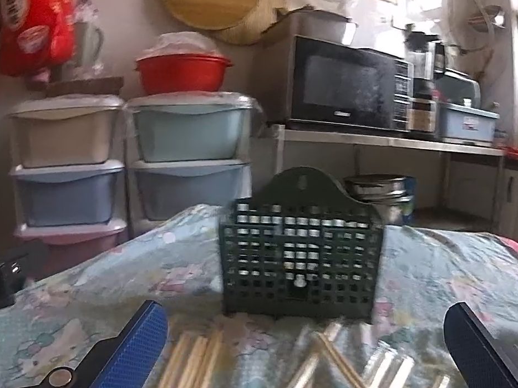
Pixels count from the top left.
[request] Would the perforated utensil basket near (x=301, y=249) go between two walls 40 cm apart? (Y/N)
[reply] Y
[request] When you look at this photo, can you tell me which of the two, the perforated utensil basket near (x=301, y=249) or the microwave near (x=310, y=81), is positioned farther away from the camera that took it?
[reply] The microwave
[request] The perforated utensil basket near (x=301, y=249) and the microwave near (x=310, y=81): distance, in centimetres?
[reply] 71.8 cm
